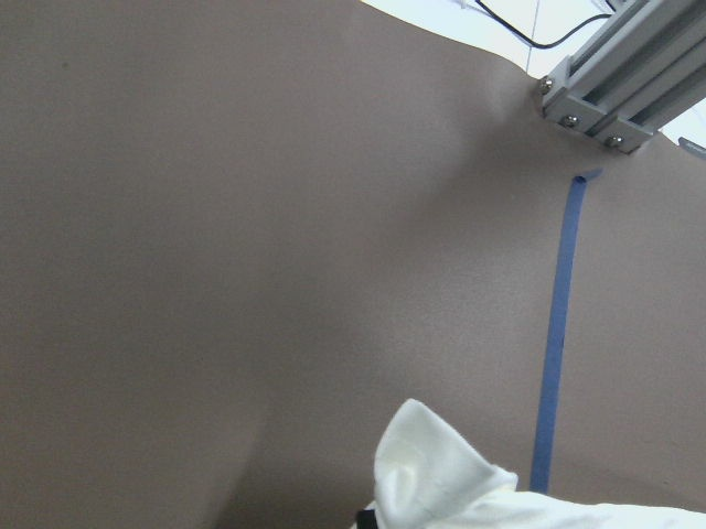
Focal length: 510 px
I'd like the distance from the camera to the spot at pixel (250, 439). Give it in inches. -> Roughly 8.4 in from the viewpoint.
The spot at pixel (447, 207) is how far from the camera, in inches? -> It's about 10.9 in away.
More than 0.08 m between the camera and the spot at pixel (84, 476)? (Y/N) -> Y
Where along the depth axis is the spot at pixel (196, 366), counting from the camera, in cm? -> Depth: 21.6 cm.
